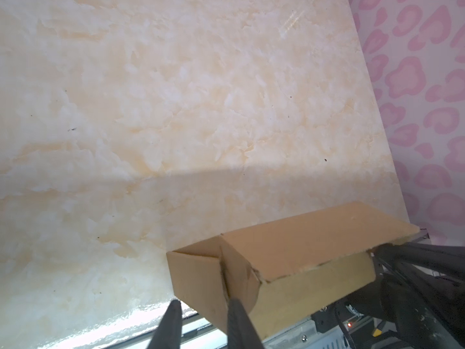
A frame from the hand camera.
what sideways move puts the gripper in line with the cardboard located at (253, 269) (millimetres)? Around 27 millimeters to the right.
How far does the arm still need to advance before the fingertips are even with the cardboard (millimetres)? 26 millimeters.
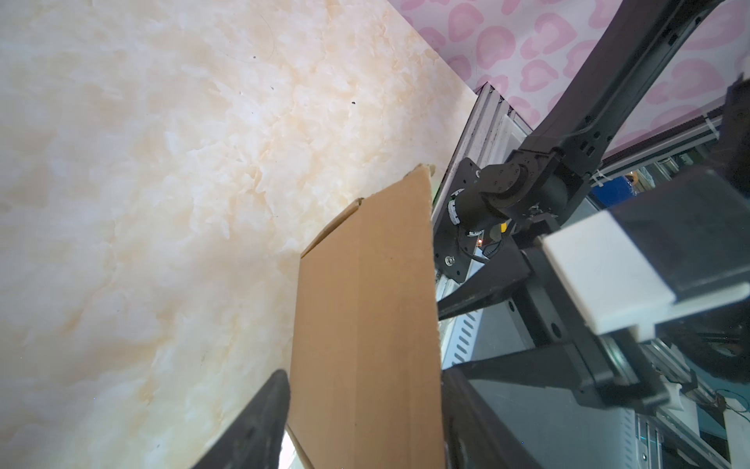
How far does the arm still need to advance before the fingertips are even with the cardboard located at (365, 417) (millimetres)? 6 millimeters.
